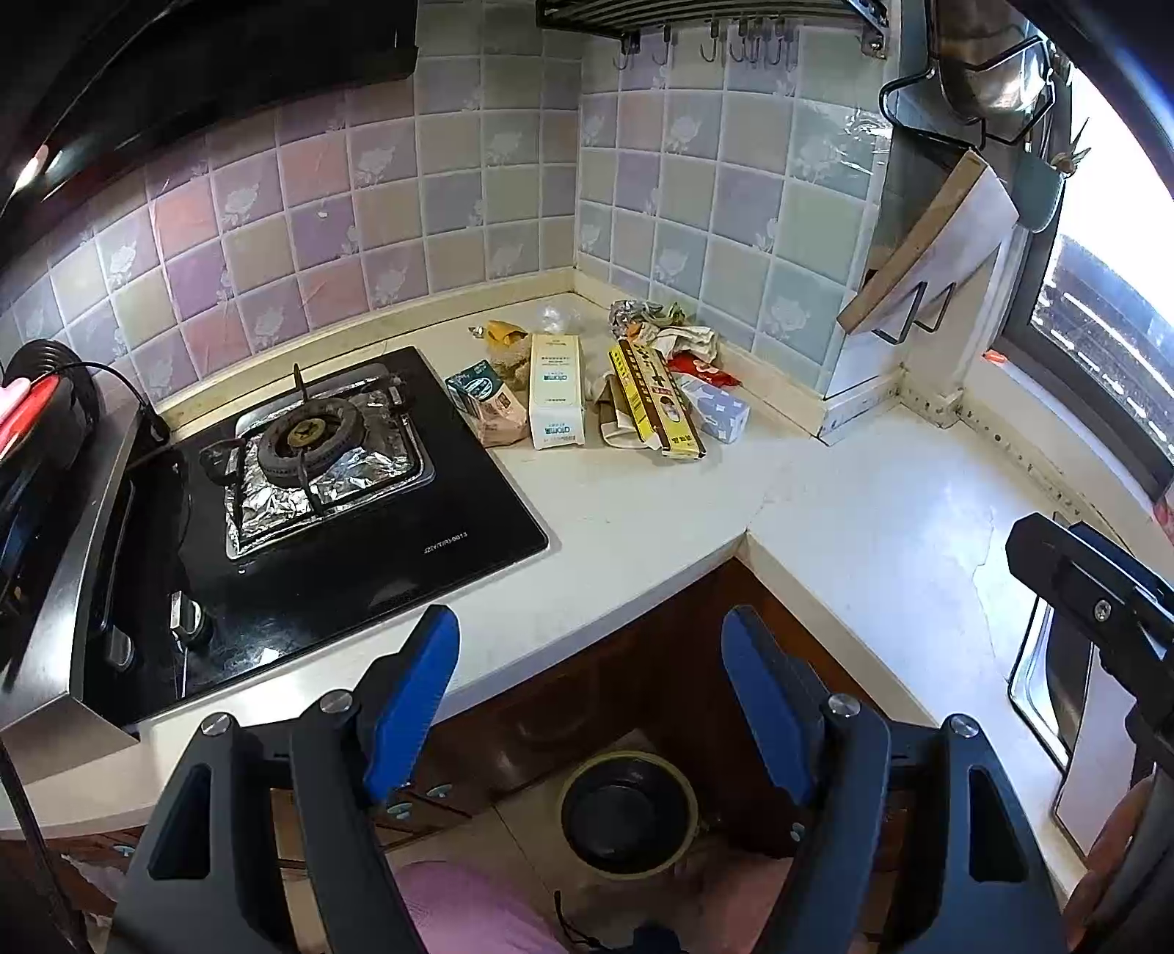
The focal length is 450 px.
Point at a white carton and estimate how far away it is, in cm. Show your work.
Position in the image: (556, 385)
Opposite edges: (529, 391), (582, 389)
Size in pixels = √((582 − 529)² + (391 − 389)²) = 53 px
Real size ≈ 5.2 cm
Depth = focal length × real size ÷ size in pixels = 450 × 5.2 ÷ 53 = 44.2 cm
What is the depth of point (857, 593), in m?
0.327
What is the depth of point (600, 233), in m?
0.653
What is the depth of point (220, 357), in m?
0.485
